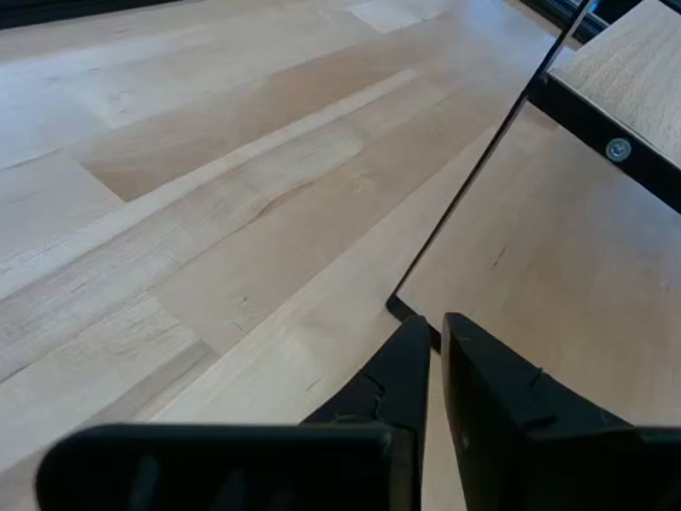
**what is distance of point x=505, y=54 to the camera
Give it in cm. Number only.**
50.5

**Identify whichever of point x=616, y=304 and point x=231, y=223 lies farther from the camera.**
point x=616, y=304

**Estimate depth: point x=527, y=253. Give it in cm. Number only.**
31.2

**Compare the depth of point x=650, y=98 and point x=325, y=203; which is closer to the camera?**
point x=650, y=98

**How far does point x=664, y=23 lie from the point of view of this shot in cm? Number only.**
21.6

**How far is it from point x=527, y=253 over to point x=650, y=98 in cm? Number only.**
16.9

